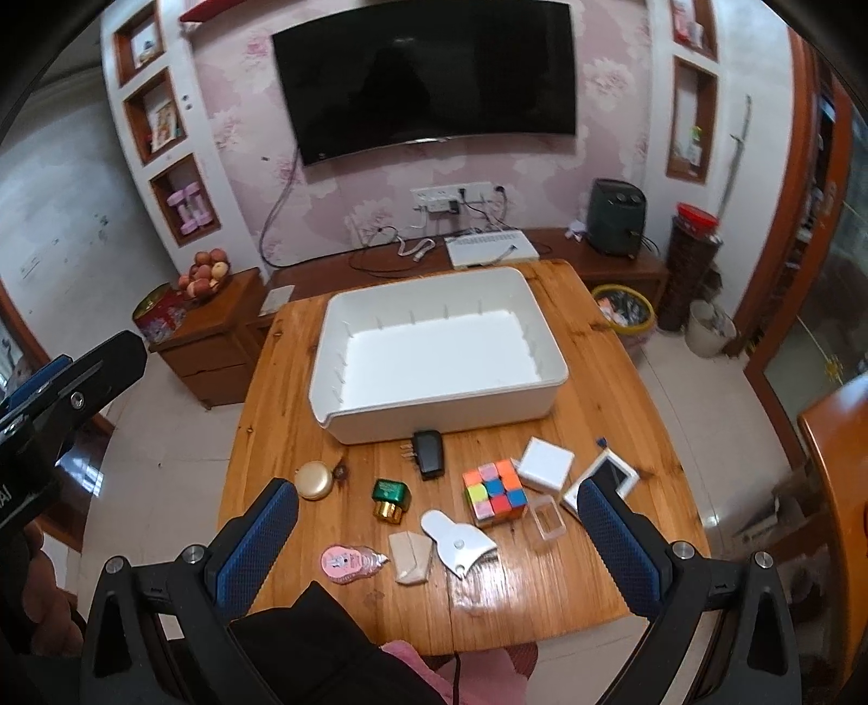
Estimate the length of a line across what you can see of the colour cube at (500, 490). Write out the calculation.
Physical size ~ 5.5 cm
Opposite edges: (467, 501), (520, 485)
Size in the image = sqrt((520 - 467)**2 + (501 - 485)**2) = 55 px
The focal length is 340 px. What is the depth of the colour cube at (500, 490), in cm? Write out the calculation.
Depth = focal length * physical size / size in the image = 340 * 5.5 / 55 = 34.0 cm
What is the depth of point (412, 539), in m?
0.322
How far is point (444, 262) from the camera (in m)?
1.195
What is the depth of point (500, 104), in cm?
86.2
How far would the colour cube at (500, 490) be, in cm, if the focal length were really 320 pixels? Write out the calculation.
Depth = focal length * physical size / size in the image = 320 * 5.5 / 55 = 32.0 cm
